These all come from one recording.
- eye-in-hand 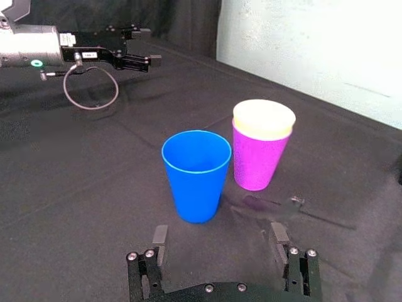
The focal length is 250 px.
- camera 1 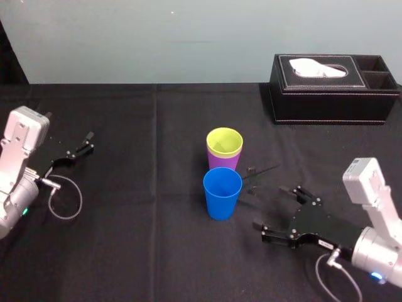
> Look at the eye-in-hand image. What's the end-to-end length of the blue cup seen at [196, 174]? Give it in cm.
9.3
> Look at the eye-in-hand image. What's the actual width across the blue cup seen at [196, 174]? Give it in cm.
5.6
